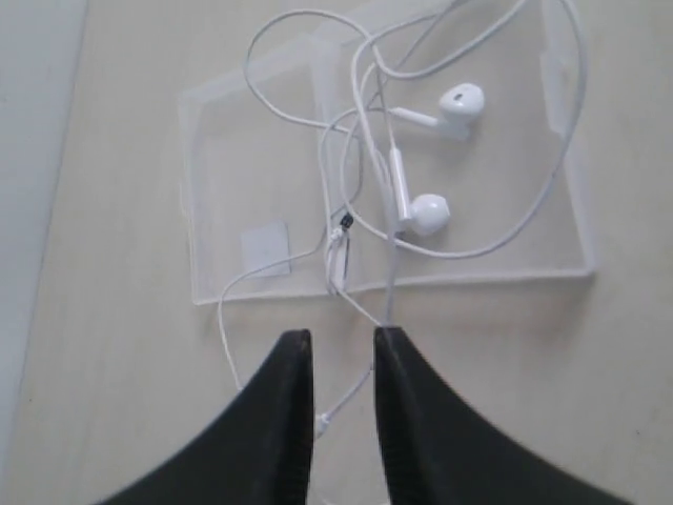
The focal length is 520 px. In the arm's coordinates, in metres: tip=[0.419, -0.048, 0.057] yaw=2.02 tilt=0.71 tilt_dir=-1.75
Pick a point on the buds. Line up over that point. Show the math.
Buds: pixel (462, 105)
Spot straight below the gripper: (476, 321)
Offset right in the picture ≈ -0.006 m
Offset up in the picture ≈ 0.083 m
Picture right, in the arm's axes = (cos(yaw), sin(yaw)) = (cos(2.02), sin(2.02)) = (-0.434, 0.901)
Picture up, in the arm's axes = (-sin(yaw), cos(yaw)) = (-0.901, -0.434)
Move = offset right × picture right + offset up × picture up = -0.006 × (-0.434, 0.901) + 0.083 × (-0.901, -0.434) = (-0.072, -0.041) m
Goal = tip + move = (0.419, -0.048) + (-0.072, -0.041) = (0.347, -0.089) m
Length of the move = √((-0.072)² + (-0.041)²) = 0.083 m
Lined up to begin with (within 0.02 m)? 0.083 ≥ 0.02, so no
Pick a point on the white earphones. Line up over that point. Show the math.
White earphones: pixel (400, 179)
Spot straight below the gripper: (476, 321)
Offset right in the picture ≈ -0.032 m
Offset up in the picture ≈ 0.055 m
Picture right, in the arm's axes = (cos(yaw), sin(yaw)) = (cos(2.02), sin(2.02)) = (-0.434, 0.901)
Picture up, in the arm's axes = (-sin(yaw), cos(yaw)) = (-0.901, -0.434)
Move = offset right × picture right + offset up × picture up = -0.032 × (-0.434, 0.901) + 0.055 × (-0.901, -0.434) = (-0.036, -0.053) m
Goal = tip + move = (0.419, -0.048) + (-0.036, -0.053) = (0.383, -0.101) m
Length of the move = √((-0.036)² + (-0.053)²) = 0.064 m
Lined up to begin with (within 0.02 m)? 0.064 ≥ 0.02, so no
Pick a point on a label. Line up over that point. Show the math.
Label: pixel (265, 249)
Spot straight below the gripper: (476, 321)
Offset right in the picture ≈ -0.109 m
Offset up in the picture ≈ 0.026 m
Picture right, in the arm's axes = (cos(yaw), sin(yaw)) = (cos(2.02), sin(2.02)) = (-0.434, 0.901)
Picture up, in the arm's axes = (-sin(yaw), cos(yaw)) = (-0.901, -0.434)
Move = offset right × picture right + offset up × picture up = -0.109 × (-0.434, 0.901) + 0.026 × (-0.901, -0.434) = (0.024, -0.109) m
Goal = tip + move = (0.419, -0.048) + (0.024, -0.109) = (0.443, -0.157) m
Length of the move = √(0.024² + (-0.109)²) = 0.112 m
Lined up to begin with (within 0.02 m)? 0.112 ≥ 0.02, so no
